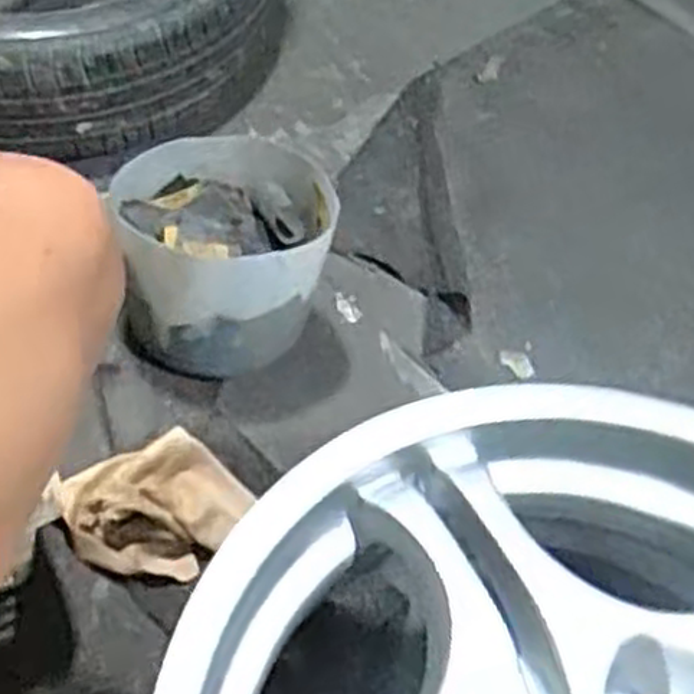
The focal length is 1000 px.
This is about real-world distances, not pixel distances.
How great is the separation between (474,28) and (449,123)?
19.6 cm

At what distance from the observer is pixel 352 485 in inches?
22.97

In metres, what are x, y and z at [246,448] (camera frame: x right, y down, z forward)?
(-0.082, 0.080, 0.811)

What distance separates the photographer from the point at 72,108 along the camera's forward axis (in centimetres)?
89.9

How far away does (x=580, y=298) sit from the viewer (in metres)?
0.950

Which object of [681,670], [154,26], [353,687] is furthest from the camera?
[154,26]

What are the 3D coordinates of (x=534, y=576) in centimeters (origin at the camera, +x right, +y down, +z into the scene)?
(9.9, 12.3, 57.8)

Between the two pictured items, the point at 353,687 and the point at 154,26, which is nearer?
the point at 353,687

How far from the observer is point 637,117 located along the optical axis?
1110 mm

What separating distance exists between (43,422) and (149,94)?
1.918 feet

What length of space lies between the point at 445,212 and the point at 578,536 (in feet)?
1.299

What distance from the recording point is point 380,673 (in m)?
0.704

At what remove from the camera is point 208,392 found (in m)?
0.822

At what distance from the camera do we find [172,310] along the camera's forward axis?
0.758 metres

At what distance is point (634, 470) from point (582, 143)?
0.550 meters

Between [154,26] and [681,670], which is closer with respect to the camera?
[681,670]

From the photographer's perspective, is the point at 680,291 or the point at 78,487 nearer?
the point at 78,487

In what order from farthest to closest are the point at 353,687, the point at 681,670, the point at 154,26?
the point at 154,26 → the point at 353,687 → the point at 681,670

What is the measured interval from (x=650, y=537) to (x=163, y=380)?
0.383 metres

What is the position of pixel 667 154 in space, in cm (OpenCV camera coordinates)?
(33.0, -20.4, 107.7)

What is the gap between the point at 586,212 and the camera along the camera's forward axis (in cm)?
101.3

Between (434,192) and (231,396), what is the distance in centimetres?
30.4

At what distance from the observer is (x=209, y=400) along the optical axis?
32.21 inches
